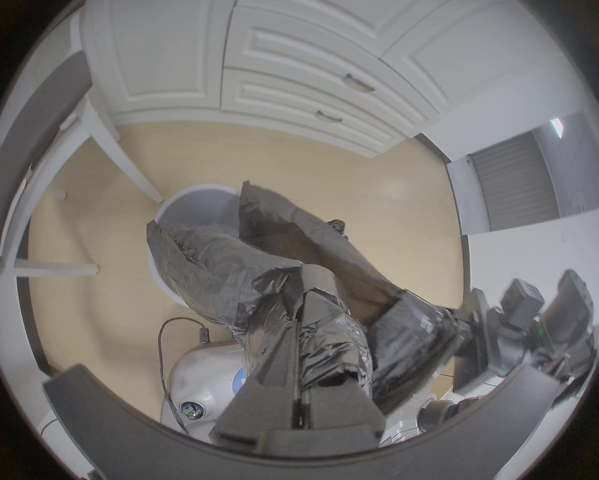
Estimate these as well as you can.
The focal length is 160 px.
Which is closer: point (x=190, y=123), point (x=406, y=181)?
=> point (x=190, y=123)
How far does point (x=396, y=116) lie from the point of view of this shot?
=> 47.6 centimetres
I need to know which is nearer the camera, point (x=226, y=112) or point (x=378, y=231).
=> point (x=226, y=112)
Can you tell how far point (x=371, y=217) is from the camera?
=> 76.2 centimetres
